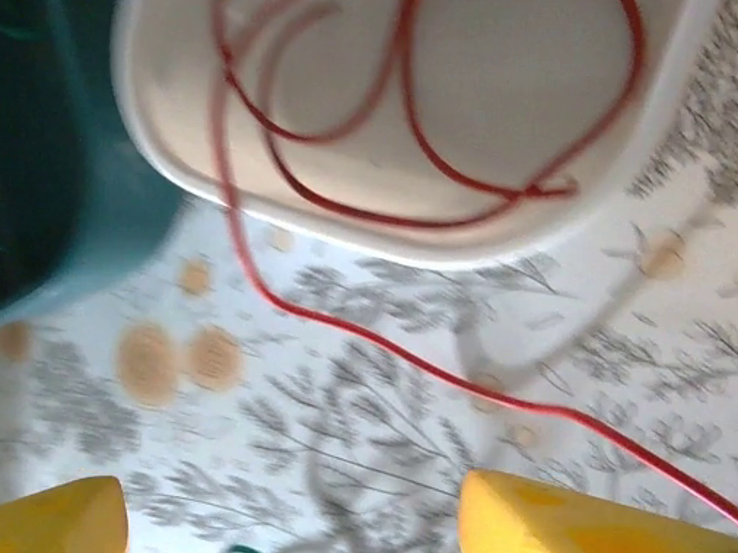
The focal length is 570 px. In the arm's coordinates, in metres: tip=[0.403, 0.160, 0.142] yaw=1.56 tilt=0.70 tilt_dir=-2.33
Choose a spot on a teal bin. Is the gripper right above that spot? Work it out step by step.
Teal bin: at (16, 197)
Where the gripper would land: (474, 388)
Gap right in the picture ≈ -0.248 m
Gap up in the picture ≈ 0.091 m
Picture right, in the arm's axes = (cos(yaw), sin(yaw)) = (cos(1.56), sin(1.56)) = (0.011, 1.000)
Picture up, in the arm's axes = (-sin(yaw), cos(yaw)) = (-1.000, 0.011)
Move = gap right * picture right + gap up * picture up = -0.248 * (0.011, 1.000) + 0.091 * (-1.000, 0.011) = (-0.094, -0.247) m
Goal = tip + move = (0.403, 0.160) + (-0.094, -0.247) = (0.309, -0.087) m
Length of the move = sqrt((-0.094)^2 + (-0.247)^2) = 0.264 m
Lined up (within 0.02 m)? 0.264 >= 0.02, so no
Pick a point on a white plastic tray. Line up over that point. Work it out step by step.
White plastic tray: at (522, 53)
Where the gripper would land: (474, 388)
Gap right in the picture ≈ 0.020 m
Gap up in the picture ≈ 0.111 m
Picture right, in the arm's axes = (cos(yaw), sin(yaw)) = (cos(1.56), sin(1.56)) = (0.011, 1.000)
Picture up, in the arm's axes = (-sin(yaw), cos(yaw)) = (-1.000, 0.011)
Move = gap right * picture right + gap up * picture up = 0.020 * (0.011, 1.000) + 0.111 * (-1.000, 0.011) = (-0.111, 0.021) m
Goal = tip + move = (0.403, 0.160) + (-0.111, 0.021) = (0.292, 0.181) m
Length of the move = sqrt((-0.111)^2 + 0.021^2) = 0.113 m
Already lined up (within 0.02 m)? 0.113 >= 0.02, so no
